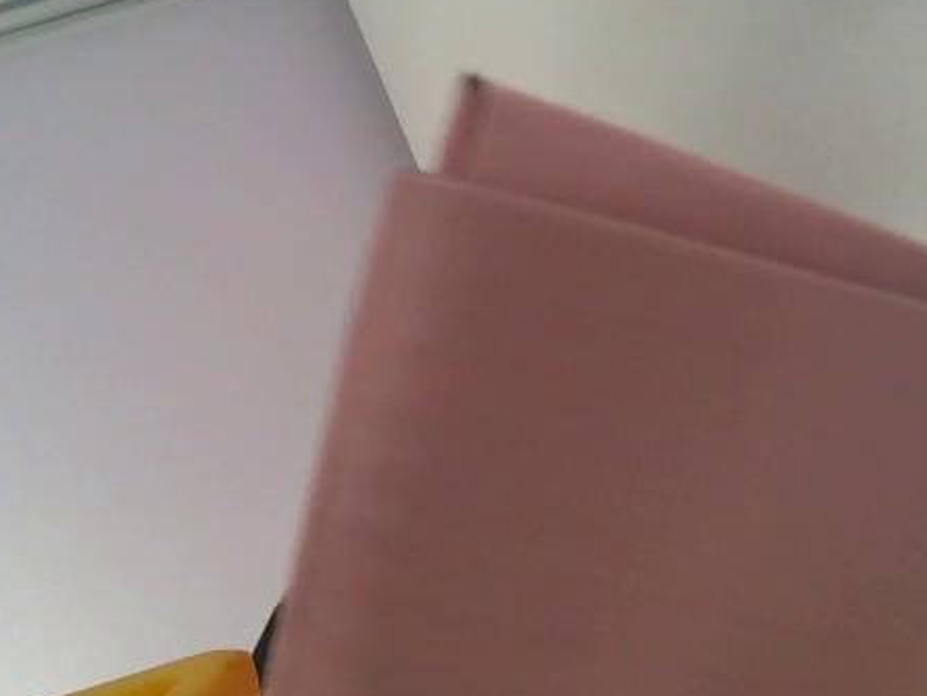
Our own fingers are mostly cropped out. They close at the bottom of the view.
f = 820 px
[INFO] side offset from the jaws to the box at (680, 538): Right 1 centimeter
